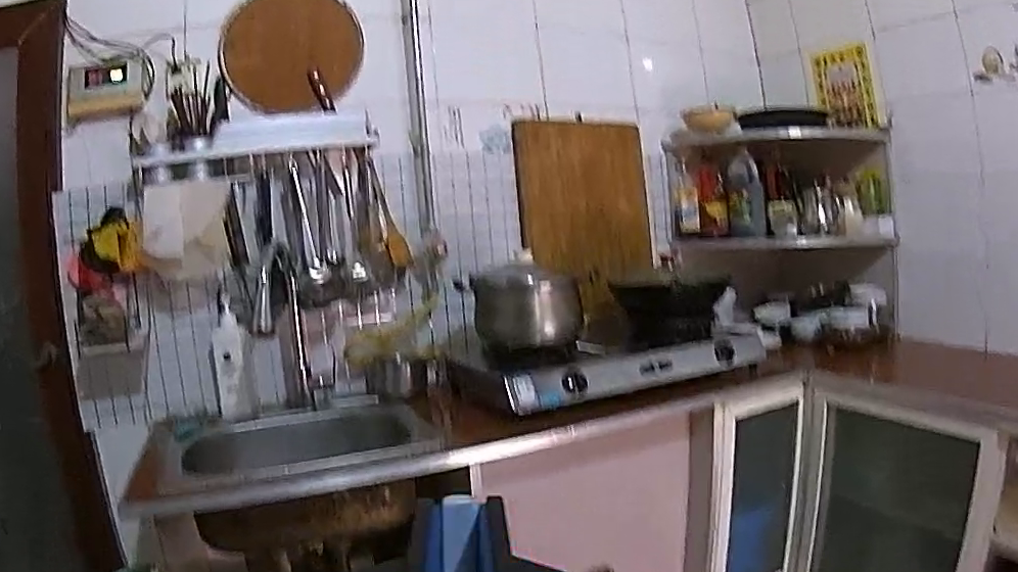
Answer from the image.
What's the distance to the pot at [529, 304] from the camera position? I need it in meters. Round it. 1.31m
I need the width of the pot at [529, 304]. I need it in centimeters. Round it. 23cm
